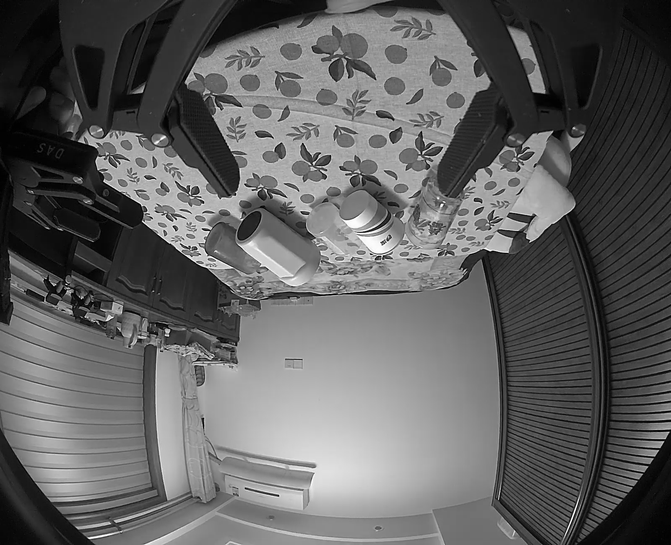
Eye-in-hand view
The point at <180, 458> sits 151.0 cm from the camera.
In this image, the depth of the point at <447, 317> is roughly 214.0 cm.
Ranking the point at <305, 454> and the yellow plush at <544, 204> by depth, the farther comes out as the point at <305, 454>.
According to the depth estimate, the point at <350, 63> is 18.0 cm from the camera.
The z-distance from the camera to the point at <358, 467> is 172.0 cm.
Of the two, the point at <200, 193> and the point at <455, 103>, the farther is the point at <200, 193>.
